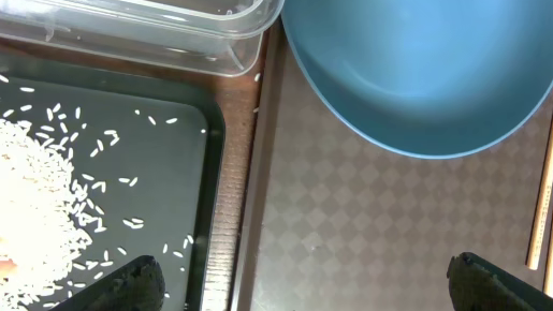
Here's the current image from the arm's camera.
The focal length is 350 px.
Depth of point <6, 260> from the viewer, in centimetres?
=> It's roughly 22.0 centimetres from the lens.
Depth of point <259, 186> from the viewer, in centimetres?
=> It's roughly 24.2 centimetres from the lens.
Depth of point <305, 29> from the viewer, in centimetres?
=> It's roughly 22.9 centimetres from the lens.
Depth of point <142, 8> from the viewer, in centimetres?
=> It's roughly 15.1 centimetres from the lens.
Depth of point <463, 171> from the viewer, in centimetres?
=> It's roughly 27.0 centimetres from the lens.
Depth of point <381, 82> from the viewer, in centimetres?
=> It's roughly 24.9 centimetres from the lens.
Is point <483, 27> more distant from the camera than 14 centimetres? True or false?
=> true
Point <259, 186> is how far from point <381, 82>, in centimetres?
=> ~11.6 centimetres
